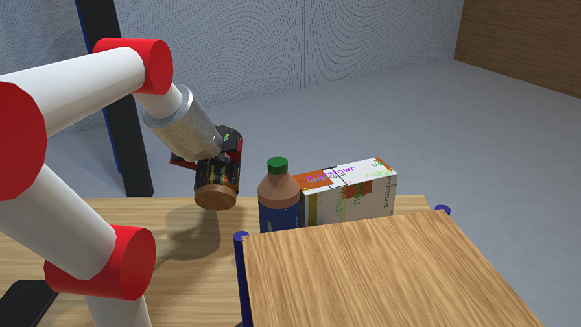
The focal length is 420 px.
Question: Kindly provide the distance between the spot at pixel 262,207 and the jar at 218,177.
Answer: 82 mm

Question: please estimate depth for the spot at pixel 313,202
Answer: 640 mm

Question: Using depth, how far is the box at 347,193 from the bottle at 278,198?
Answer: 119 mm

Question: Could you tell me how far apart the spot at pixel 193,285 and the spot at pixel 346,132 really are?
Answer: 2367 mm

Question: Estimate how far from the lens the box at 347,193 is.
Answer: 656 mm

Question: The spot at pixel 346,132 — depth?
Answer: 2880 mm

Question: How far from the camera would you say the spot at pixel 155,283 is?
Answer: 610 mm

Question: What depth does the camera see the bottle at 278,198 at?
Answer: 604 mm

